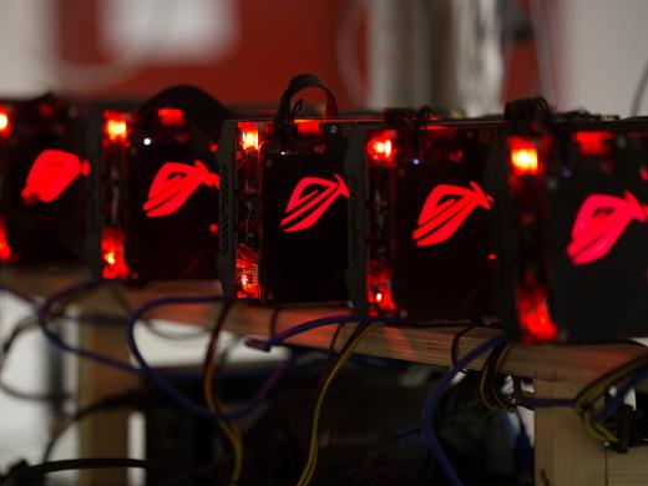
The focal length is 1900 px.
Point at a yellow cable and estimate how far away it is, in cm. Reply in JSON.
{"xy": [314, 419], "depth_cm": 126.8}
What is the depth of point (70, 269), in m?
1.715
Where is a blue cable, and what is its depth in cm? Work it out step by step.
Location: (188, 401)
Edges: (136, 359), (363, 319)
Size in pixels = sqrt((363 - 136)^2 + (359 - 319)^2) = 230 px
Actual size: about 17.9 cm
Distance from the camera = focal length * actual size / size in pixels = 1900 * 17.9 / 230 = 147.9 cm
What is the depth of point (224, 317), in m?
1.428
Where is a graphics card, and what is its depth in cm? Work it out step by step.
Location: (155, 188)
Edges: (142, 278), (170, 89)
Size in pixels = sqrt((170 - 142)^2 + (278 - 89)^2) = 191 px
Actual size: about 14.6 cm
Distance from the camera = focal length * actual size / size in pixels = 1900 * 14.6 / 191 = 145.2 cm
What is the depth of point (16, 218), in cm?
163.3
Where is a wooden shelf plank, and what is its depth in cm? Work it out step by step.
Location: (375, 340)
Edges: (1, 281), (634, 355)
Size in pixels = sqrt((634 - 1)^2 + (355 - 281)^2) = 637 px
Actual size: about 41.4 cm
Distance from the camera = focal length * actual size / size in pixels = 1900 * 41.4 / 637 = 123.5 cm
